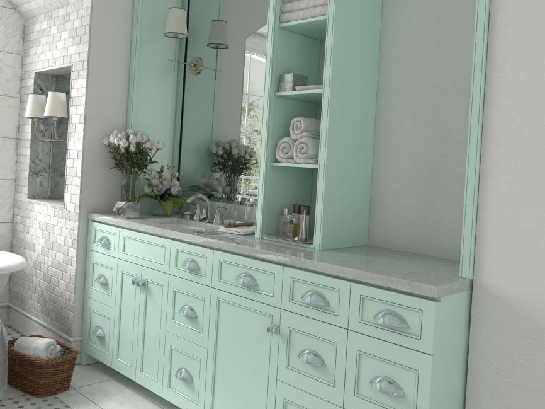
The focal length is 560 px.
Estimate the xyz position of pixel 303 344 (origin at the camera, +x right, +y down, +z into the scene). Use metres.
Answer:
(0.15, 0.66, 2.72)

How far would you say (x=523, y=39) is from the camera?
7.47 feet

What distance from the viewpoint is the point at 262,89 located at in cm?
389

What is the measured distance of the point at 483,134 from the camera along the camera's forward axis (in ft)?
7.88

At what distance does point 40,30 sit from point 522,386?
14.2 feet

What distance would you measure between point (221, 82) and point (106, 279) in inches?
66.0

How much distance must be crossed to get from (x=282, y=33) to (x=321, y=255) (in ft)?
4.46

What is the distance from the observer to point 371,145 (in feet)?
10.7

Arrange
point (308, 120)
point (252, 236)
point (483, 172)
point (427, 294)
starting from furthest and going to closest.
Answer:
1. point (252, 236)
2. point (308, 120)
3. point (483, 172)
4. point (427, 294)

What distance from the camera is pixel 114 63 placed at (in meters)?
4.18

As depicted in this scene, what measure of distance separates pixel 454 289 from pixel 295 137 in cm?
127

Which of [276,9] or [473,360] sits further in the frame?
[276,9]

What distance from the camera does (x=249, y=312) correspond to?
297cm

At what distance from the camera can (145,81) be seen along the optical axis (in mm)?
4330

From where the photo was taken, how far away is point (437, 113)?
2994 mm

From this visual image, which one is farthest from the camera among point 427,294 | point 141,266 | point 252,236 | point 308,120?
point 141,266

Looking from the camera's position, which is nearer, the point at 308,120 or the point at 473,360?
the point at 473,360

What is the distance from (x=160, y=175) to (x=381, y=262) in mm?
2103

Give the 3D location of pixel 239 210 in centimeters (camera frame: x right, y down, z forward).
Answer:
(-24, 4, 404)

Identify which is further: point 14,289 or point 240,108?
point 14,289

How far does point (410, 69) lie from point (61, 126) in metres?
3.04

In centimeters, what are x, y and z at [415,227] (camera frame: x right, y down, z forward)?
(78, 12, 310)

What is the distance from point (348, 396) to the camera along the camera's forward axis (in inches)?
99.9
